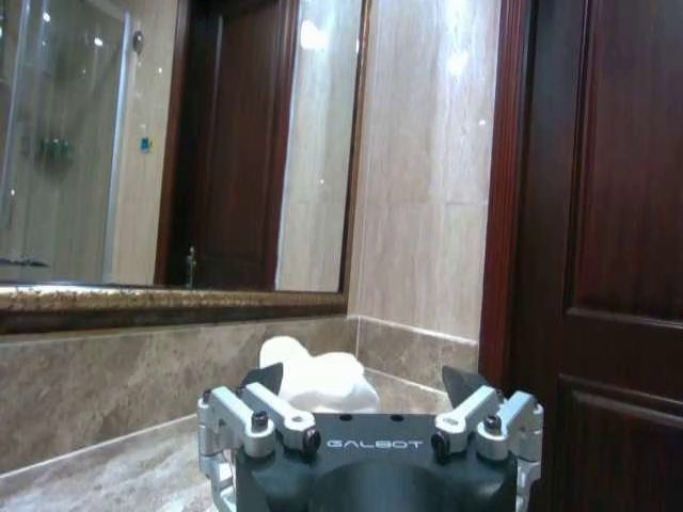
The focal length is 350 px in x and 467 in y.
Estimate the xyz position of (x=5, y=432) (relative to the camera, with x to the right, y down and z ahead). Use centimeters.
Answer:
(-40.2, 15.5, 40.5)

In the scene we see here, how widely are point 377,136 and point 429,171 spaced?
20.4 centimetres

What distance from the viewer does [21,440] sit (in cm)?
41.6

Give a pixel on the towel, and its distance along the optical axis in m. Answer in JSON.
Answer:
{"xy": [319, 382], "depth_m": 0.551}

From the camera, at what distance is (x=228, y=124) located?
1.595 m

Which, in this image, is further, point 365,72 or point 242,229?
point 242,229

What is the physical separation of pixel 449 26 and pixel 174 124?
4.093ft

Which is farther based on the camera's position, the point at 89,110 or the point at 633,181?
the point at 89,110

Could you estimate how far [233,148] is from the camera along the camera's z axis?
156.7 centimetres

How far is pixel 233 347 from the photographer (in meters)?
0.678

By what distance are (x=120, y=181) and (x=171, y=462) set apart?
172.5cm

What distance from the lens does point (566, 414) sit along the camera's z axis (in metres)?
0.896

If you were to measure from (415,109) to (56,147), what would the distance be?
1.795 meters

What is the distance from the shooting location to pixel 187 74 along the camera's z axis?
1640 mm

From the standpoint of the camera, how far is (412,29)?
1098 mm

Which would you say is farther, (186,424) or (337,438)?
(186,424)

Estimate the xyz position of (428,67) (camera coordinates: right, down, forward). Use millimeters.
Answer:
(244, -435, 1063)

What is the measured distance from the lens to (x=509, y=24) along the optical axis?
0.919m
